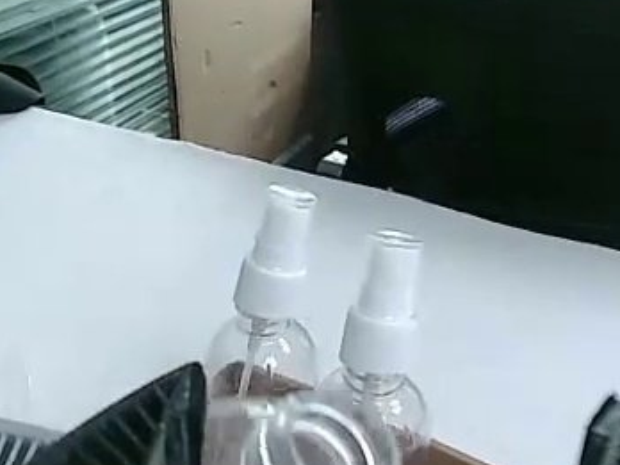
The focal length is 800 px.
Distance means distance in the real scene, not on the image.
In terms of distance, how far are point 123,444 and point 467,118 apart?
0.61 metres

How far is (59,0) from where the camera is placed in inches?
39.15

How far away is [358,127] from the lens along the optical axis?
75.8 centimetres

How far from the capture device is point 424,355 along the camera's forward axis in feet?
1.41

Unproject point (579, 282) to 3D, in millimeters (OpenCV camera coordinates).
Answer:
(160, 30, 491)

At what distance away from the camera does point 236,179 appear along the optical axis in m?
0.57

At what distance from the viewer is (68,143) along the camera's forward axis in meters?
0.60

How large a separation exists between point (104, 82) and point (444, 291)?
2.527 feet

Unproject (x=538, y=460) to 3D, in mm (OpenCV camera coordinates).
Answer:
(105, 105, 375)

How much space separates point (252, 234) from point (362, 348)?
10.73 inches

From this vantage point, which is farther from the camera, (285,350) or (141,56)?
(141,56)

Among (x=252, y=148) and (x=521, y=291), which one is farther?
(x=252, y=148)

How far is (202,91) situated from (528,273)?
2.948 feet

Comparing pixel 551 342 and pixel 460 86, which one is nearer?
pixel 551 342

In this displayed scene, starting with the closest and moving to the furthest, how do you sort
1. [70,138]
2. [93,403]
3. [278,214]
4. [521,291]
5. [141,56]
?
[278,214], [93,403], [521,291], [70,138], [141,56]

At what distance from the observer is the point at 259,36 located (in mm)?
1411

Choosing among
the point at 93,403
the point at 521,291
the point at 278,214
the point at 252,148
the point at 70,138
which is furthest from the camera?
the point at 252,148

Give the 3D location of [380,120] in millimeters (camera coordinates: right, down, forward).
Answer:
(64, -102, 743)

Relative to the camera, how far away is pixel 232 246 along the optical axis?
50.2 cm

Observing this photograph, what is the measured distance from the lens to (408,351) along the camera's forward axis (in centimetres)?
25.1

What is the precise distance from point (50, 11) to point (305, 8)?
0.65 meters

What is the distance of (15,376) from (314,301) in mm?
168

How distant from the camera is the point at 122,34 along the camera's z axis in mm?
1112
